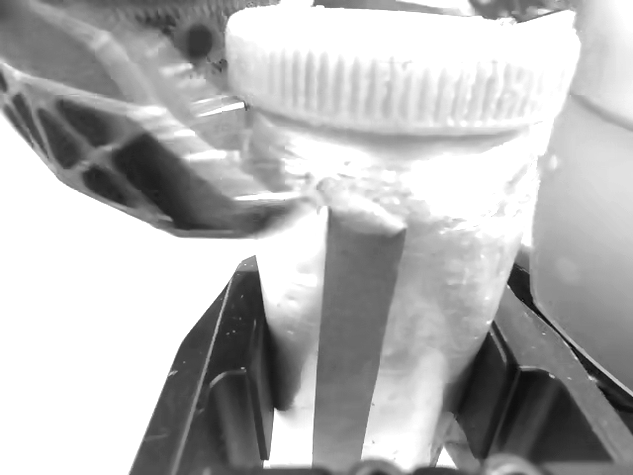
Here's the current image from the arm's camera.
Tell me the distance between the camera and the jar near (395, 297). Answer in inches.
Roughly 2.2 inches
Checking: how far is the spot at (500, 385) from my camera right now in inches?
Roughly 2.4 inches
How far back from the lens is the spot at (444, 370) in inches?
Roughly 2.4 inches
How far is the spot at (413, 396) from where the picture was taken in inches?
Roughly 2.5 inches
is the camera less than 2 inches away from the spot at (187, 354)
No
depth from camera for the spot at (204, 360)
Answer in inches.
Roughly 2.4 inches
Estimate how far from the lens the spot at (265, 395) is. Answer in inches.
Roughly 2.6 inches
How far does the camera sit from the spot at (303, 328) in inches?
Roughly 2.4 inches
